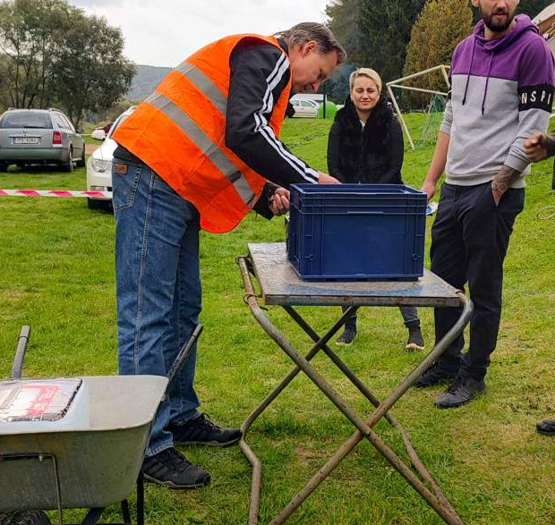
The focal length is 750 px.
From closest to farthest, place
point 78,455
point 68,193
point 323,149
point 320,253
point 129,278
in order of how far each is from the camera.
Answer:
point 78,455
point 320,253
point 129,278
point 68,193
point 323,149

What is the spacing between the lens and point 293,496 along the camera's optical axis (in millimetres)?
3198

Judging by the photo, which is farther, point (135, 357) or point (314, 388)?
point (314, 388)

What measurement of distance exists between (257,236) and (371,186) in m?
7.65

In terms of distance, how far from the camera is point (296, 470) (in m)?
3.55

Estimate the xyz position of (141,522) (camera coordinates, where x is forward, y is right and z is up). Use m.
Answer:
(2.78, -0.50, -0.95)

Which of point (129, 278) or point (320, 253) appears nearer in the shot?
point (320, 253)

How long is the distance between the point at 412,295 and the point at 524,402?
206 cm

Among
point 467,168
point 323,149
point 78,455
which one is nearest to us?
point 78,455

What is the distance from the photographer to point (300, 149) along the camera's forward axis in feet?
73.3

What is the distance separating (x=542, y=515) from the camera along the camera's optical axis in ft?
9.82

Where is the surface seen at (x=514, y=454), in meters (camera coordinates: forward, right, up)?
(3.61, 1.17, -0.95)

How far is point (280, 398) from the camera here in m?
4.50

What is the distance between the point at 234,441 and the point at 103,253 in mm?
5969

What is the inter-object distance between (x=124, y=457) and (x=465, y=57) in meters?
3.18

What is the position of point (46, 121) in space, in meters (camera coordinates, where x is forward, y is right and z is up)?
(18.50, -5.43, 3.33)

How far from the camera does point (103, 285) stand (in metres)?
7.83

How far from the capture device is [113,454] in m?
2.11

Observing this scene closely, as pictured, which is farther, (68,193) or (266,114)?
(68,193)

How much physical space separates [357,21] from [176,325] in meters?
57.8

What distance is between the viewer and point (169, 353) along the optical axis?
372cm

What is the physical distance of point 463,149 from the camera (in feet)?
14.0

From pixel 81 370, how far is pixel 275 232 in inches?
235
